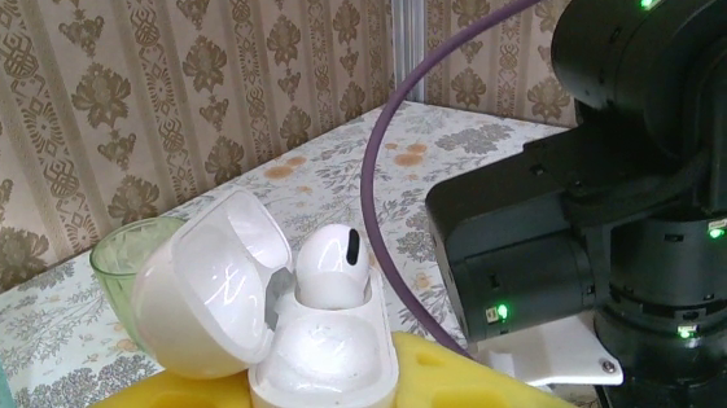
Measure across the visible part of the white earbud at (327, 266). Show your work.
Actual size ≈ 1.4 cm
Endpoints: (296, 266), (368, 266)
Size in the image = 368 - 296 = 72 px
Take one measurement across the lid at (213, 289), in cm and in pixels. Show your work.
Actual size ≈ 2.1 cm
Endpoints: (173, 235), (264, 357)
Size in the image = √((264 - 173)² + (357 - 235)²) = 152 px
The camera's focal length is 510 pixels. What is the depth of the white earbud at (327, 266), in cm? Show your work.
Depth = focal length × actual size / size in the image = 510 × 1.4 / 72 = 9.9 cm
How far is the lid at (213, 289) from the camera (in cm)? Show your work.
Depth = focal length × actual size / size in the image = 510 × 2.1 / 152 = 7.0 cm
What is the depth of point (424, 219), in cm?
56.4
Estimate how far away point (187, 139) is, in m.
0.659
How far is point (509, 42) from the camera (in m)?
0.818
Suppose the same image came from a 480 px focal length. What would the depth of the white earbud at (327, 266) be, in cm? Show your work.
Depth = focal length × actual size / size in the image = 480 × 1.4 / 72 = 9.3 cm
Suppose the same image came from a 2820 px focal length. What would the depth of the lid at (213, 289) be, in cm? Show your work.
Depth = focal length × actual size / size in the image = 2820 × 2.1 / 152 = 39.0 cm
